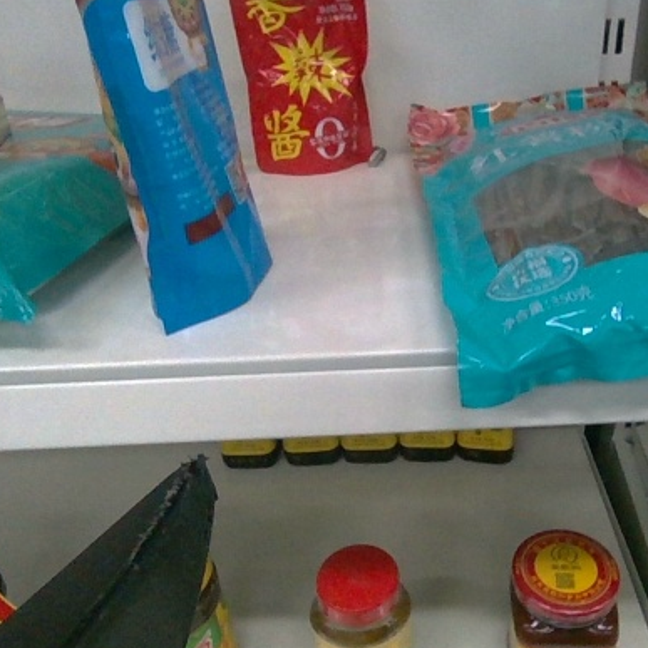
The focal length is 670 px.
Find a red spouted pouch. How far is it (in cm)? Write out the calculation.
Position in the image: (297, 61)
Edges: (242, 58), (367, 35)
Size in the image = √((367 − 242)² + (58 − 35)²) = 127 px
True size ≈ 9.6 cm
Distance = focal length × true size / size in the image = 670 × 9.6 / 127 = 50.6 cm
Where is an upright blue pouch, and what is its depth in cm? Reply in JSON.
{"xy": [168, 121], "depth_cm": 27.6}
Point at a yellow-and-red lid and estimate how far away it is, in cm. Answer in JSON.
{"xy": [561, 613], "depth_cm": 41.4}
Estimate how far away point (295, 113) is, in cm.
51.4
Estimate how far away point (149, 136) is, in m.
0.270
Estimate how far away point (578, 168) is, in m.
0.378
